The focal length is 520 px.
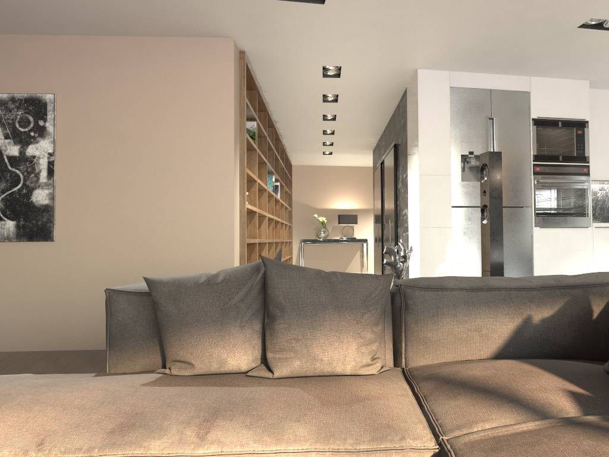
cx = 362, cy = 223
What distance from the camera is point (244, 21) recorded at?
394 cm

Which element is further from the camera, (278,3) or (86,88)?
(86,88)

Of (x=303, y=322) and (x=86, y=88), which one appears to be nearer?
(x=303, y=322)

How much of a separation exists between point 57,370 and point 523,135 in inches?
177

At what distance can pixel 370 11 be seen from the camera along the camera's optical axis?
3786mm

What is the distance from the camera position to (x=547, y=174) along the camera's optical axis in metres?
5.37

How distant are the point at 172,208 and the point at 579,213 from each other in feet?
13.1

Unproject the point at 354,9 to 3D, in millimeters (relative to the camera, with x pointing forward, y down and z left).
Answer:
(3765, -1535, 51)

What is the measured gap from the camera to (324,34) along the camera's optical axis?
4.22 meters

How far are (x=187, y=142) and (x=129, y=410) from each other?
321 cm

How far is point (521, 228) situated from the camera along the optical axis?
208 inches

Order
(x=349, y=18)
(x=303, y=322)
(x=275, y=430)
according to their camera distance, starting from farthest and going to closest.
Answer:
(x=349, y=18)
(x=303, y=322)
(x=275, y=430)

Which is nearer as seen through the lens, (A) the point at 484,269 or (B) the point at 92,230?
(A) the point at 484,269

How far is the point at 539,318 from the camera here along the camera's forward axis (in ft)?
6.22

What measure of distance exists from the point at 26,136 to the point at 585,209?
204 inches

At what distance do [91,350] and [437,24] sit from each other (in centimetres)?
370

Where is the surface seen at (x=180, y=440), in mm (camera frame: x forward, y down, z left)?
(1190, 493, 414)

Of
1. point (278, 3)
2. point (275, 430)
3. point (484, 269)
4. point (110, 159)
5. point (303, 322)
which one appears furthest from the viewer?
point (110, 159)

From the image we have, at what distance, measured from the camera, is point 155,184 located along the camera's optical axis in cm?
419

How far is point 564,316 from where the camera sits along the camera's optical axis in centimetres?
190

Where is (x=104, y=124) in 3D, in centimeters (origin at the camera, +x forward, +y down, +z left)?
(418, -79, 206)

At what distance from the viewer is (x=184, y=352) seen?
1.65m

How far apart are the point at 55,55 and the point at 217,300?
3.54m
